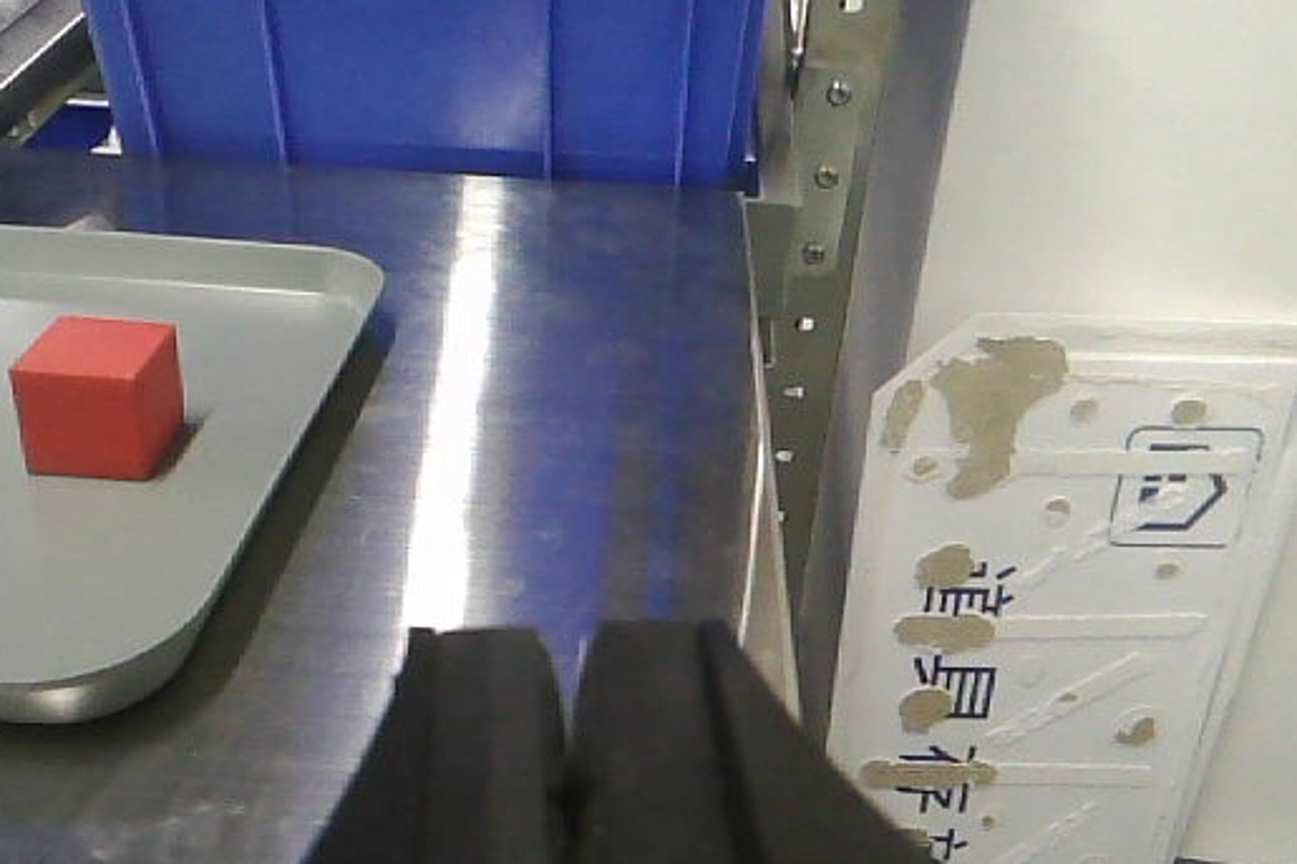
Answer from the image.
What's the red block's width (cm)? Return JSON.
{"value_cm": 4.7}

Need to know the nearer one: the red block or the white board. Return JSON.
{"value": "red block"}

